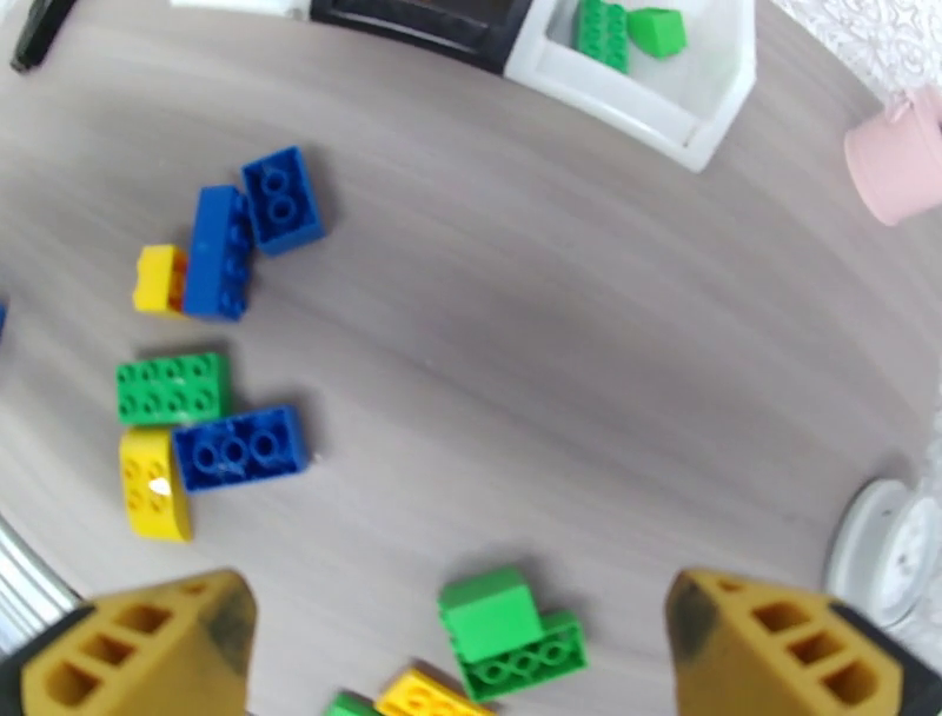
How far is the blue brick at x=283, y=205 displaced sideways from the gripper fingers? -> left: 9.2 centimeters
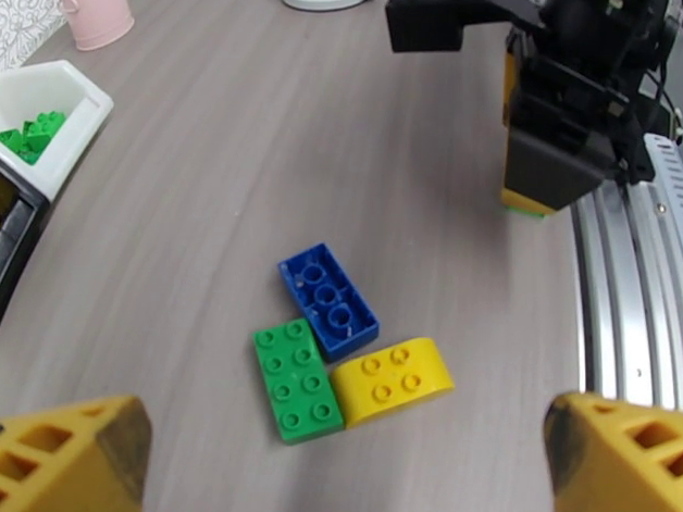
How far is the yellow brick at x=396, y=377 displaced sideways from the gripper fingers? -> right: 2.8 centimeters
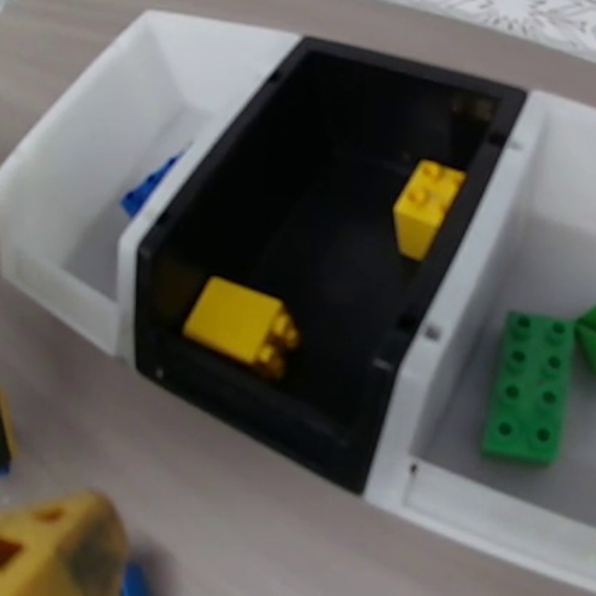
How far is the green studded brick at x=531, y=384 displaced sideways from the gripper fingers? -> right: 6.5 centimeters
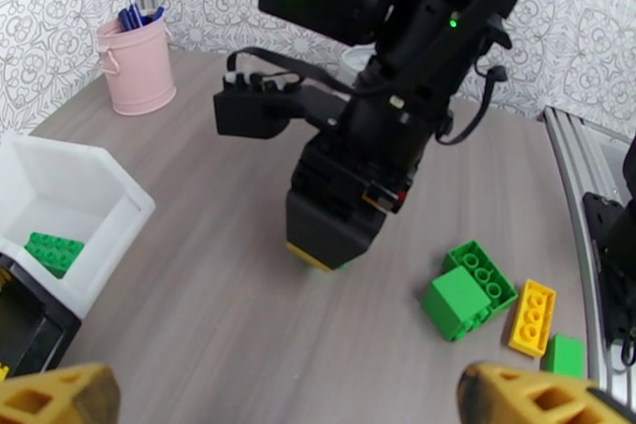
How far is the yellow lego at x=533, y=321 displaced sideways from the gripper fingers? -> right: 19.7 centimeters
